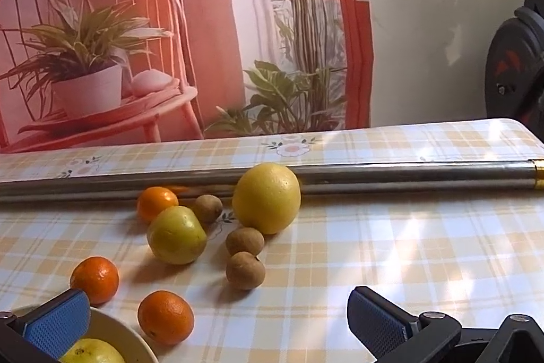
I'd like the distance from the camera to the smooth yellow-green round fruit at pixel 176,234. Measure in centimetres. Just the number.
29.8

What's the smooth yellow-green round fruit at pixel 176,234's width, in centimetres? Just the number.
4.4

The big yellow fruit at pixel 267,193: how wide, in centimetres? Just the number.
5.3

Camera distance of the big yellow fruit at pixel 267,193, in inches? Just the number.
12.2

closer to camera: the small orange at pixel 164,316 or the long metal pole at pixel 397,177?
small orange

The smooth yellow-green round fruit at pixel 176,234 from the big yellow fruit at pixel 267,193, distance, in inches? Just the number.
3.1

